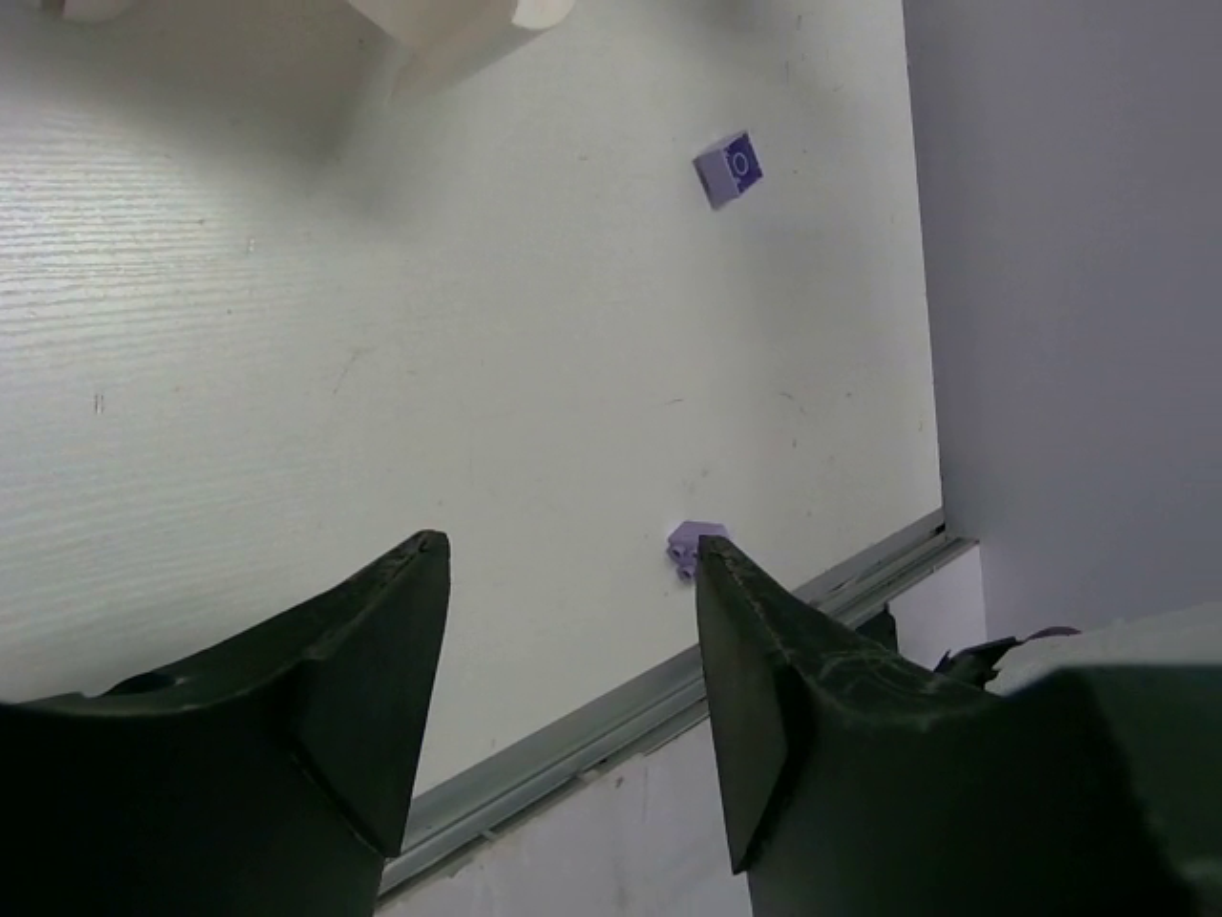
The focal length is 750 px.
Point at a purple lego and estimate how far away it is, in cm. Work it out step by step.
Position in the image: (728, 167)
Edges: (718, 143), (740, 196)
Span in the image = sqrt((740 - 718)**2 + (196 - 143)**2) = 57 px
Actual span ~ 3.4 cm
Depth = focal length * actual span / span in the image = 750 * 3.4 / 57 = 44.7 cm
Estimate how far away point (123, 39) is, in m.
0.266
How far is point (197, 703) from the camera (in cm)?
6.5
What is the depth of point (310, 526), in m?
0.316
